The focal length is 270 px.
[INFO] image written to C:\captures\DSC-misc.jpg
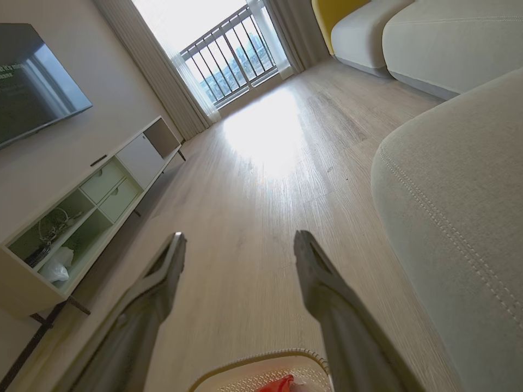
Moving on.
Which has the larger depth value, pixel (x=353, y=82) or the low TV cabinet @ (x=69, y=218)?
pixel (x=353, y=82)

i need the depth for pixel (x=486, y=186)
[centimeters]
29

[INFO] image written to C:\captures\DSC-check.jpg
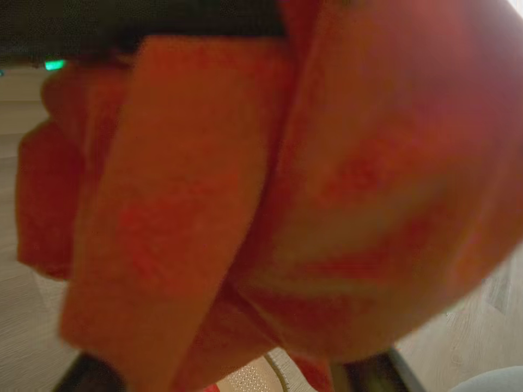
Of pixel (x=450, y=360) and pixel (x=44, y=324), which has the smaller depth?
pixel (x=44, y=324)

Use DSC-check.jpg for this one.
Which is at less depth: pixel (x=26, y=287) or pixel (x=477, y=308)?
pixel (x=26, y=287)

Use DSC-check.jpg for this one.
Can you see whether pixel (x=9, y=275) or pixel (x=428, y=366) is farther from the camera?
pixel (x=428, y=366)

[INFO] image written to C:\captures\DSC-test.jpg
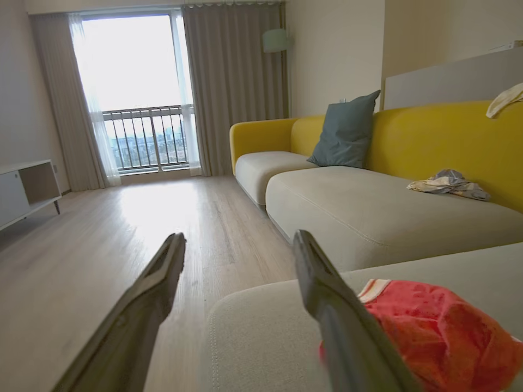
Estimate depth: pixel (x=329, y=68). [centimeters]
256

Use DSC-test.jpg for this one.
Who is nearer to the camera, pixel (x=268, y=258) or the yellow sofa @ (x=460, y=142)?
yellow sofa @ (x=460, y=142)

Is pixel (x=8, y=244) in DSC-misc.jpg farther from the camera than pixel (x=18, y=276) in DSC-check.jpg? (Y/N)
Y

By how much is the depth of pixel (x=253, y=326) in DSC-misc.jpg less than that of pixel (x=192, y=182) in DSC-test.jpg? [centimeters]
242

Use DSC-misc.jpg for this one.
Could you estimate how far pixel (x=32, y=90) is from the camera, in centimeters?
169

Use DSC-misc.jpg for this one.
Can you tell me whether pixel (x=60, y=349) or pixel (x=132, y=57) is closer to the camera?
pixel (x=60, y=349)

